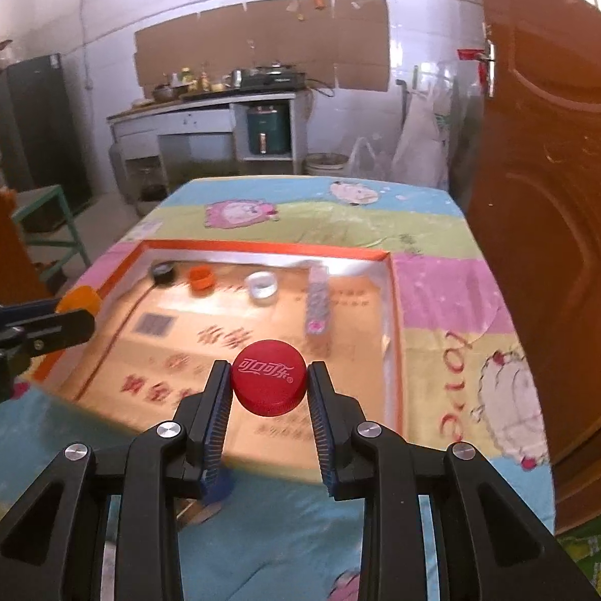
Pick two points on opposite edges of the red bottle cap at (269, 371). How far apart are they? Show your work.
Actual size ≈ 3.1 cm
Edge pixels: (269, 339), (269, 417)
Apparent size = 417 − 339 = 78 px
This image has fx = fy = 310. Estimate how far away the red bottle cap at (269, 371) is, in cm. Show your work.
Distance = focal length × actual size ÷ apparent size = 310 × 3.1 ÷ 78 = 12.3 cm
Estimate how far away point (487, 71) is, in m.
0.578
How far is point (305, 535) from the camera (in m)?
0.146
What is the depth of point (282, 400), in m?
0.110
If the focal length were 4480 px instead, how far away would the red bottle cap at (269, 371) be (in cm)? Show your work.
Distance = focal length × actual size ÷ apparent size = 4480 × 3.1 ÷ 78 = 178.1 cm
